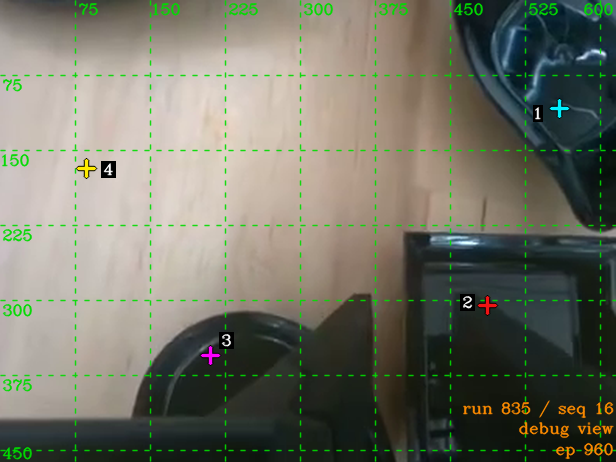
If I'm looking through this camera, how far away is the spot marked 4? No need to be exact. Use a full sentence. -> The depth of the spot marked 4 is 123 mm.
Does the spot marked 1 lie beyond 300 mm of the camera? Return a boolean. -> false
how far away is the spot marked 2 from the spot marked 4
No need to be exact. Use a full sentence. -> The direct distance between the spot marked 4 and the spot marked 2 works out to 95 mm.
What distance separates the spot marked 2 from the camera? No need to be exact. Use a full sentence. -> Seen from the camera, the spot marked 2 lies at a depth of 93 mm.
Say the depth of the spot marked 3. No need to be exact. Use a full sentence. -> The picture puts the spot marked 3 at a depth of 112 mm.
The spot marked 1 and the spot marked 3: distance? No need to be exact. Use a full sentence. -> The actual distance between the spot marked 1 and the spot marked 3 is close to 100 mm.
